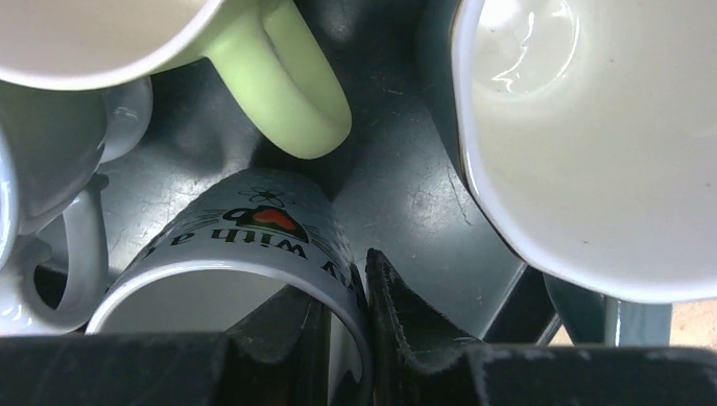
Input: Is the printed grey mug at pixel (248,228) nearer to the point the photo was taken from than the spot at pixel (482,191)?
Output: nope
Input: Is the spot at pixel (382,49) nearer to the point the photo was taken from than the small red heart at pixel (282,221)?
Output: nope
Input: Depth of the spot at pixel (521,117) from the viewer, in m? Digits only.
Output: 0.168
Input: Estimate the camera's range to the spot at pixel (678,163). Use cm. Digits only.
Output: 10.9
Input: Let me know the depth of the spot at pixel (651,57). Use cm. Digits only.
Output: 13.2
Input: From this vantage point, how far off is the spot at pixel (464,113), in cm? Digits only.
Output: 7.3
